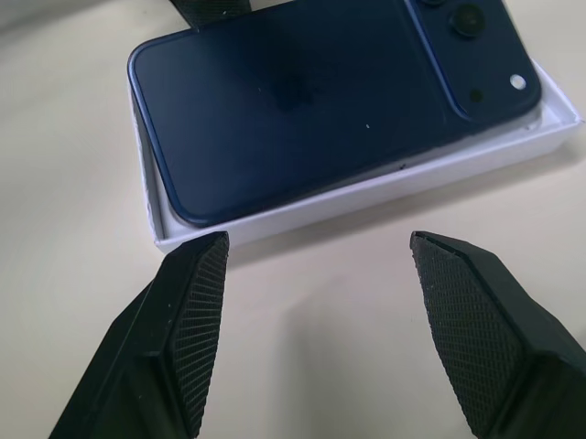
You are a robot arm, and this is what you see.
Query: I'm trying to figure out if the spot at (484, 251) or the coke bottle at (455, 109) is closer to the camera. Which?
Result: not found
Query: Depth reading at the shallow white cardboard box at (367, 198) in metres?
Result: 0.144
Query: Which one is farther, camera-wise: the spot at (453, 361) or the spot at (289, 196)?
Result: spot at (289, 196)
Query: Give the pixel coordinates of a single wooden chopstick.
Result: single wooden chopstick not visible
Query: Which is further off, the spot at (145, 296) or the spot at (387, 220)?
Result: spot at (387, 220)
